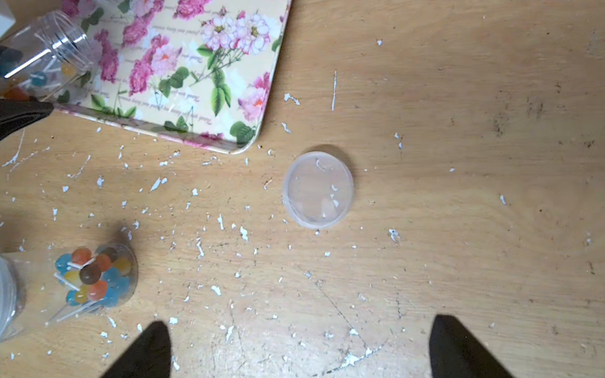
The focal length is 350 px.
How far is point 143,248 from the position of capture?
0.33 meters

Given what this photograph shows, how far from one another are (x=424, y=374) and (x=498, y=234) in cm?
9.8

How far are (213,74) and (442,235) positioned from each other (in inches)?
9.09

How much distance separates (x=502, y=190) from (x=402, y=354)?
4.81 inches

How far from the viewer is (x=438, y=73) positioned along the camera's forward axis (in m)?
0.25

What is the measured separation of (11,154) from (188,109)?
0.860 feet

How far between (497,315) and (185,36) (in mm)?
335

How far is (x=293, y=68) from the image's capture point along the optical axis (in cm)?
29.1

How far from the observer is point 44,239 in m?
0.38

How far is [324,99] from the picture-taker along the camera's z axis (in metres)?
0.28

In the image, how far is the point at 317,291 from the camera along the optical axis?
274 millimetres

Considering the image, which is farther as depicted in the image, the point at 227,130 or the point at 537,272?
the point at 227,130

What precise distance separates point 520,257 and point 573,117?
9.1 centimetres

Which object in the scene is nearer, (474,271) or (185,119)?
(474,271)

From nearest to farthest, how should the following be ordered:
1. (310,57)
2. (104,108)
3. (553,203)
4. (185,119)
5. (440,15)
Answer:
1. (553,203)
2. (440,15)
3. (310,57)
4. (185,119)
5. (104,108)

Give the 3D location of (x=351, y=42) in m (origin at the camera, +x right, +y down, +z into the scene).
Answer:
(0.040, -0.113, 0.275)

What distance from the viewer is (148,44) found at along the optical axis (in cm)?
34.3

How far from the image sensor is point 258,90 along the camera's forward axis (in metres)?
0.30

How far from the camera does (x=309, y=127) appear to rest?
0.929 ft

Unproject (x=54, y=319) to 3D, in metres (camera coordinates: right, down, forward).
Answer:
(-0.189, 0.090, 0.275)

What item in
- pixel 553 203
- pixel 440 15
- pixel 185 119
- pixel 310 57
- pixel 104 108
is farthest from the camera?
pixel 104 108

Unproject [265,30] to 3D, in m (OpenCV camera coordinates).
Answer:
(-0.033, -0.134, 0.299)
